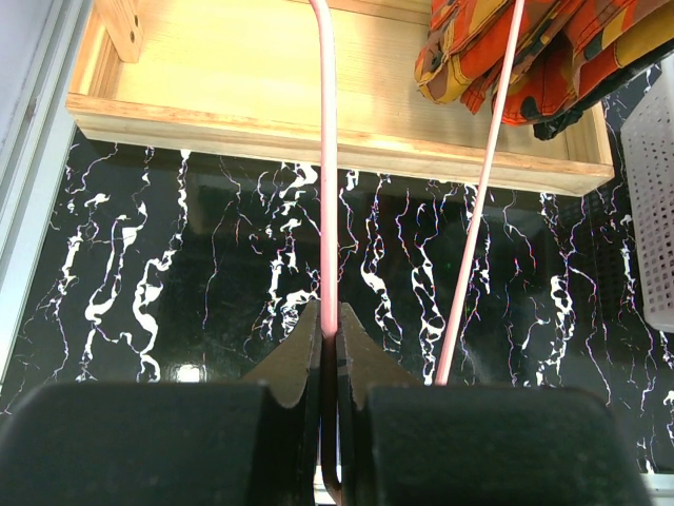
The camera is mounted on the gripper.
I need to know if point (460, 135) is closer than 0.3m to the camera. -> No.
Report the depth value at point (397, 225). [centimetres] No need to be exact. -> Somewhere near 45cm.
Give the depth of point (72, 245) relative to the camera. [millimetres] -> It's roughly 382mm from the lens.
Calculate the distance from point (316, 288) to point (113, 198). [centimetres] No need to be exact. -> It comes to 22cm.
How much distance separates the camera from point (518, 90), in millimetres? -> Maybe 343mm.
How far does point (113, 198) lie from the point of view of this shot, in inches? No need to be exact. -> It's about 16in away.
